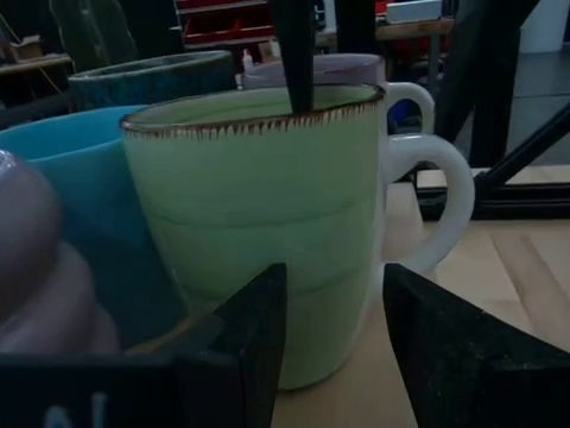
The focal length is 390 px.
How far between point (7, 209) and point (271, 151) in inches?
2.20

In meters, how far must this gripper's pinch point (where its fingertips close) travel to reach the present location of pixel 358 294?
0.024

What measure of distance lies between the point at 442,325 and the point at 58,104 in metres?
4.151

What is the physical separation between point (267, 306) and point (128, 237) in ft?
0.332

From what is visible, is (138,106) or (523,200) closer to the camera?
(138,106)

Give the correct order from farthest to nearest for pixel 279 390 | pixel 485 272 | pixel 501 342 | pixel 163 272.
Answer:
1. pixel 485 272
2. pixel 163 272
3. pixel 279 390
4. pixel 501 342

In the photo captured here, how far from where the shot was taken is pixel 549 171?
23.89 inches

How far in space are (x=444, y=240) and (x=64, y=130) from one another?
0.193m

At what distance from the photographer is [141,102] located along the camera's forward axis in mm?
219

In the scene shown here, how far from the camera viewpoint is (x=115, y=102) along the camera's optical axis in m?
0.218

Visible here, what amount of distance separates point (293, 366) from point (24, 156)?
159 millimetres

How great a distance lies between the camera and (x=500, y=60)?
131mm

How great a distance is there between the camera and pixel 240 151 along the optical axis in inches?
3.66

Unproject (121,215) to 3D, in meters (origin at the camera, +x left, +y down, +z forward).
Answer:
(0.064, 0.001, 0.154)

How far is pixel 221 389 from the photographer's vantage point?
49mm

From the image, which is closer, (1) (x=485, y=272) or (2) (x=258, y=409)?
(2) (x=258, y=409)

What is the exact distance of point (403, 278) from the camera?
0.302 ft

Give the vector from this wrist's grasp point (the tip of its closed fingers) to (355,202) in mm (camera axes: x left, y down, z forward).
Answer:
(-4, -23, 0)

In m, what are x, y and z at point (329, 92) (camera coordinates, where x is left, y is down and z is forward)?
(-0.017, -0.046, 0.146)

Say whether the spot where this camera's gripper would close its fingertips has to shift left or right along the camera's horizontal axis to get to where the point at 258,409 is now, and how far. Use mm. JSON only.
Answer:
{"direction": "left", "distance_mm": 21}

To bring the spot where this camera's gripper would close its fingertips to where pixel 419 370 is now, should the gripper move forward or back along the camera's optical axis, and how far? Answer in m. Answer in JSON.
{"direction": "back", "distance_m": 0.028}

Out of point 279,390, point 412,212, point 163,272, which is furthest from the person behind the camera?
point 412,212

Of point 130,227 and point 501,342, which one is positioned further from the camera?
point 130,227

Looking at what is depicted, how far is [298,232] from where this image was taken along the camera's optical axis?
0.344 ft

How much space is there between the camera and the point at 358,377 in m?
0.148

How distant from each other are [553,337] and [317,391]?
0.297 m

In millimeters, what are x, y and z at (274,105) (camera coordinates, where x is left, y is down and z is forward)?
(4, -44, 158)
